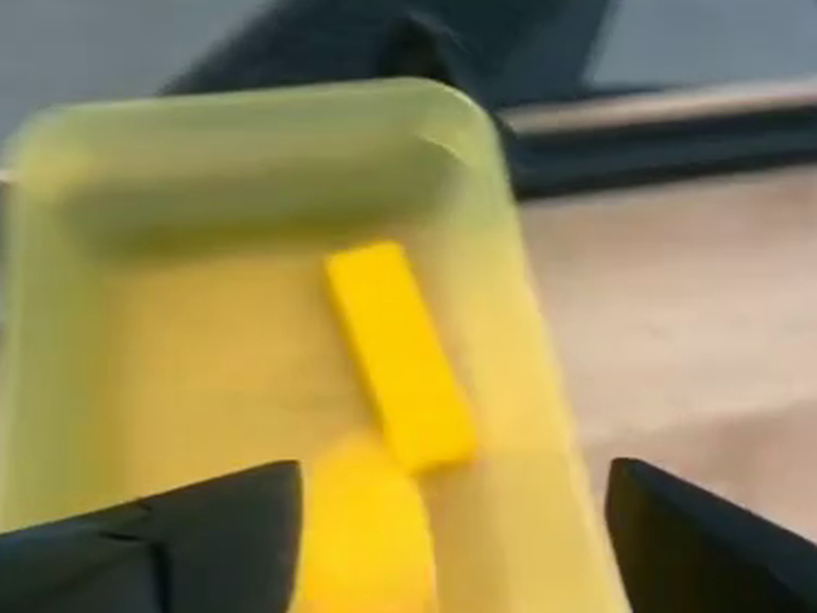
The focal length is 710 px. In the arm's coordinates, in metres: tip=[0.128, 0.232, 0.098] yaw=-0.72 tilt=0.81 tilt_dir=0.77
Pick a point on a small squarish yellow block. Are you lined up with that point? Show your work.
Small squarish yellow block: pixel (366, 579)
Going straight down, the gripper lands at: (394, 602)
Offset right in the image ≈ -0.009 m
Offset up in the image ≈ 0.007 m
Image right, in the arm's axes = (cos(yaw), sin(yaw)) = (cos(-0.72), sin(-0.72)) = (0.752, -0.659)
Image up, in the arm's axes = (-sin(yaw), cos(yaw)) = (0.659, 0.752)
Move = offset right · image right + offset up · image up = -0.009 · (0.752, -0.659) + 0.007 · (0.659, 0.752) = (-0.002, 0.011) m
Goal = tip + move = (0.128, 0.232) + (-0.002, 0.011) = (0.126, 0.243) m
Distance to move = √((-0.002)² + 0.011²) = 0.011 m
Lined up (within 0.02 m)? 0.011 < 0.02, so yes
